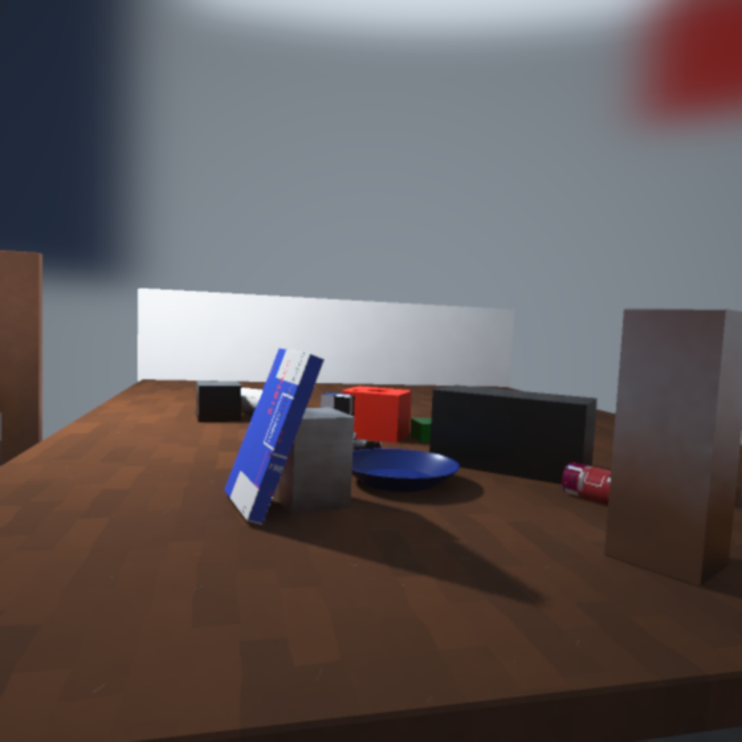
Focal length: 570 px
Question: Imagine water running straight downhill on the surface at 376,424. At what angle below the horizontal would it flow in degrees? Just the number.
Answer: 90

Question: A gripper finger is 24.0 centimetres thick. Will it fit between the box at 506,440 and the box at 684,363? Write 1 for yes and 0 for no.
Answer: 0

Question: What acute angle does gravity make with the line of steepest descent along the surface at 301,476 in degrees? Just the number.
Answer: 0

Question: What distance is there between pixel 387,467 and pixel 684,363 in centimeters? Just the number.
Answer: 34.9

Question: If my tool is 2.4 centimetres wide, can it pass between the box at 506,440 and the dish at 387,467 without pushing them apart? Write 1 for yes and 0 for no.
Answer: 1

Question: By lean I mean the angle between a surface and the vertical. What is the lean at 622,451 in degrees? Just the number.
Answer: 0

